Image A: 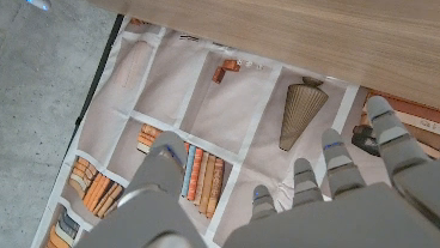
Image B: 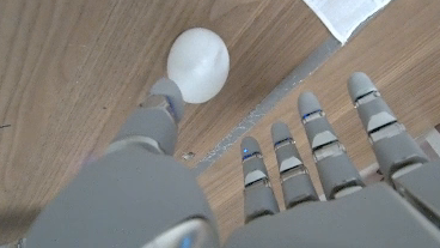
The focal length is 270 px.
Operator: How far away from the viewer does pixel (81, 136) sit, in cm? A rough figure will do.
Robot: 27cm
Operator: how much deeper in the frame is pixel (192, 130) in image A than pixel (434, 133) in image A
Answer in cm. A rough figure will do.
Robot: 24cm
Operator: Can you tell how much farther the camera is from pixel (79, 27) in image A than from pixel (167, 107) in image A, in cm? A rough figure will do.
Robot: 20cm
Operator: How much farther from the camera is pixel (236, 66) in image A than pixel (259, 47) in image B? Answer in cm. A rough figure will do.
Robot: 36cm
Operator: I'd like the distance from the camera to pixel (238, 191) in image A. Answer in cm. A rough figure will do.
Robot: 50cm
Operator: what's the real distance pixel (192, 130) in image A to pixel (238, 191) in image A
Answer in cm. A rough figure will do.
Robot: 17cm
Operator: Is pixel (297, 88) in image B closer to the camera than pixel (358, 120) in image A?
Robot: yep
